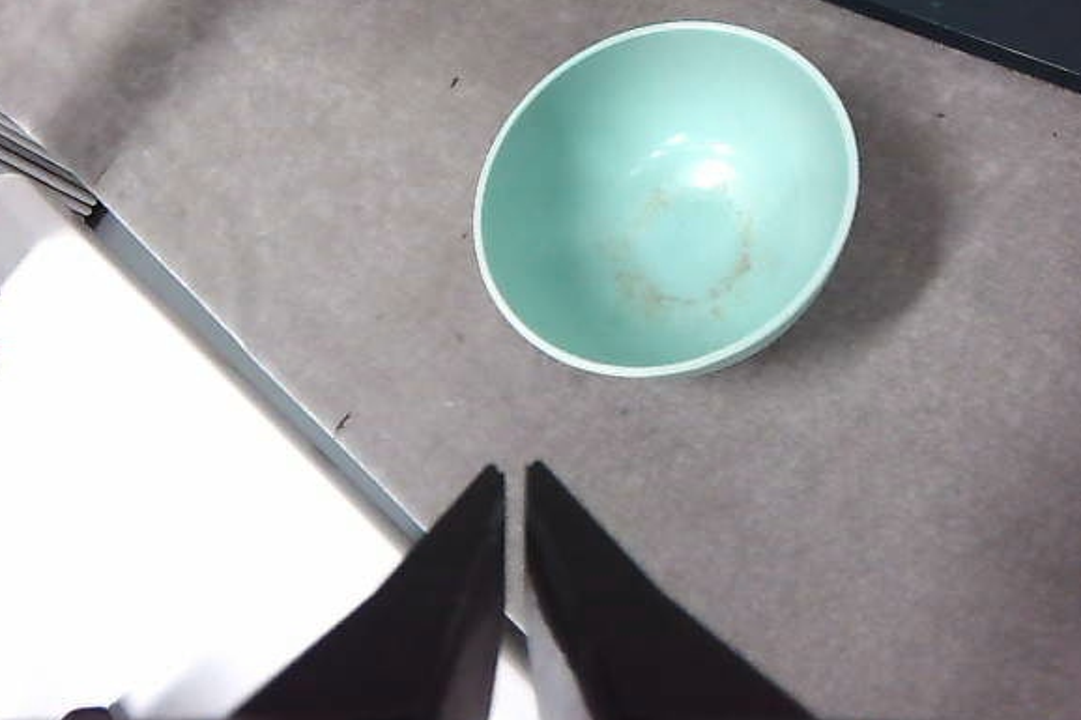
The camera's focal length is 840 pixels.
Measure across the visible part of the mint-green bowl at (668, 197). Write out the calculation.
Actual span ~ 12.0 cm
Edges: (477, 199), (855, 199)
Span in pixels = 855 - 477 = 378 px
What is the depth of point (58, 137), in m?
0.48
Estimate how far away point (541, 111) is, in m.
0.29
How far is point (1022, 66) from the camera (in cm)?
28.1
